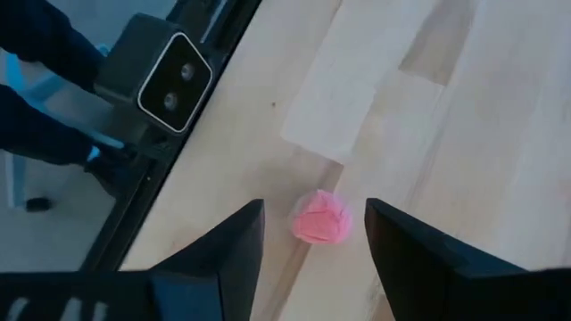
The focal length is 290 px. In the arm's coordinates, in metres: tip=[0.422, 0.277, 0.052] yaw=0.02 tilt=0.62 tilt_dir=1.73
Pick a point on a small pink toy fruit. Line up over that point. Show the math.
Small pink toy fruit: pixel (321, 217)
Spot straight below the gripper: (317, 217)
Offset right in the picture ≈ 0.002 m
Offset up in the picture ≈ 0.000 m
Picture right, in the arm's axes = (cos(yaw), sin(yaw)) = (cos(0.02), sin(0.02)) = (1.000, 0.020)
Picture up, in the arm's axes = (-sin(yaw), cos(yaw)) = (-0.020, 1.000)
Move = offset right × picture right + offset up × picture up = 0.002 × (1.000, 0.020) + 0.000 × (-0.020, 1.000) = (0.002, 0.000) m
New position = tip + move = (0.422, 0.277) + (0.002, 0.000) = (0.424, 0.277) m
Distance to move = √(0.002² + 0.000²) = 0.002 m
Lined up before the move (within 0.02 m)? 0.002 < 0.02, so yes
